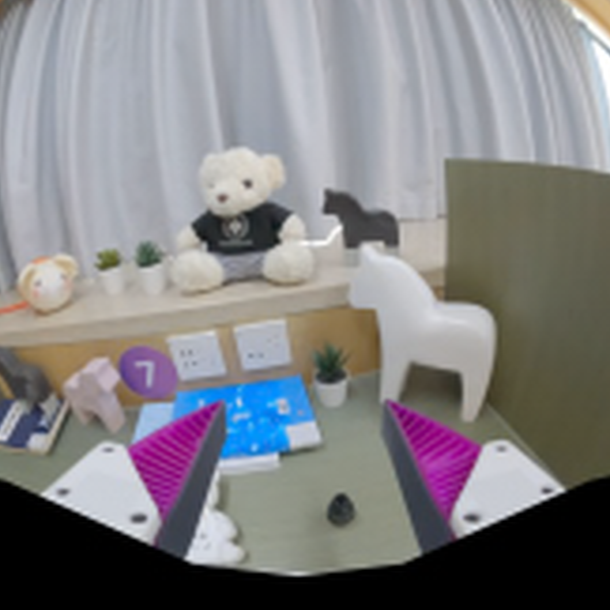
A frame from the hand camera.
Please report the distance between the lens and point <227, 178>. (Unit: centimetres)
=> 51.1 cm
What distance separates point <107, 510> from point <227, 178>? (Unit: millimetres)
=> 526 mm
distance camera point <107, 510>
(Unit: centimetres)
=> 6.4 cm
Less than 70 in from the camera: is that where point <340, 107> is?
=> yes
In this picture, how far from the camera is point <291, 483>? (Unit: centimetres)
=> 41.0 cm
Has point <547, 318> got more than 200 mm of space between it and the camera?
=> yes
